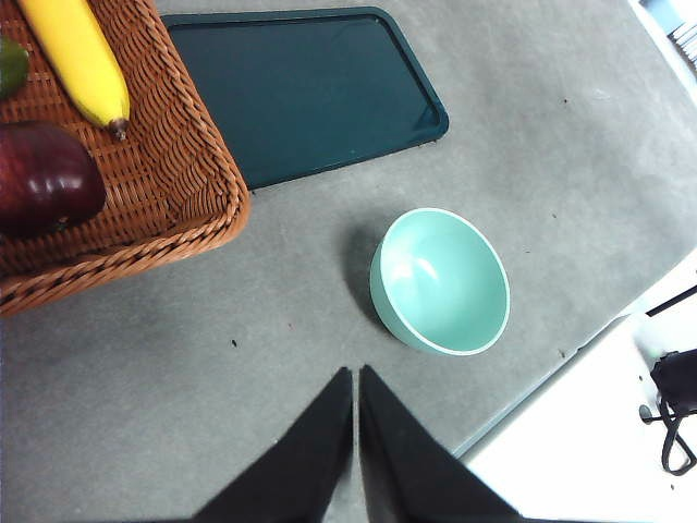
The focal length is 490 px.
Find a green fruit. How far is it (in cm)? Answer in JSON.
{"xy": [12, 65], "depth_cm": 29.5}
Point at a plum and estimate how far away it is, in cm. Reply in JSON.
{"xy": [47, 178], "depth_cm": 26.6}
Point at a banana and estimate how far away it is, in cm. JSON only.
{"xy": [76, 56], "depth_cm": 31.7}
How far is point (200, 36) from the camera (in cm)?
42.1
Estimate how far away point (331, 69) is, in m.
0.478
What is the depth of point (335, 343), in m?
0.379
